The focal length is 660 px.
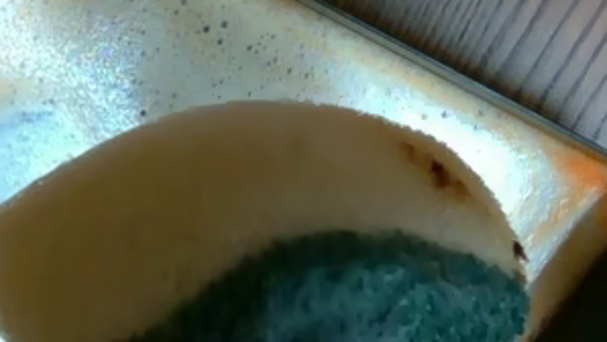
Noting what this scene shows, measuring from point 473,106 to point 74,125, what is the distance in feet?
0.40

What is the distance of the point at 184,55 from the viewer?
18.4 cm

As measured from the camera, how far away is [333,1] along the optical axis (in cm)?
19.2

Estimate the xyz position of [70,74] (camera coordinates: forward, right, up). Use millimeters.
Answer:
(180, -64, 26)

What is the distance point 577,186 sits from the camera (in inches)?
9.13

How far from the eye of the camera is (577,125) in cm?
23.0

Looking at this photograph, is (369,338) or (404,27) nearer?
(369,338)

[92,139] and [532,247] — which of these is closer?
[92,139]

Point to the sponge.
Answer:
[312,332]

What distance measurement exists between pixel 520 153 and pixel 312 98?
75mm

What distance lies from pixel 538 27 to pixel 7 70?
0.16 metres

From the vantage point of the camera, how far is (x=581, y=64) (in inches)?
8.65

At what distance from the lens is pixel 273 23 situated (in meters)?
0.18

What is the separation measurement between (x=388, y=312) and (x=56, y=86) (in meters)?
0.14

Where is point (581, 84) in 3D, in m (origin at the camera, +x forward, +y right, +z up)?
(0.223, 0.093, 0.029)

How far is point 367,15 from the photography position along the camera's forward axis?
19.6cm

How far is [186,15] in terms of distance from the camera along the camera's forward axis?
17.9cm
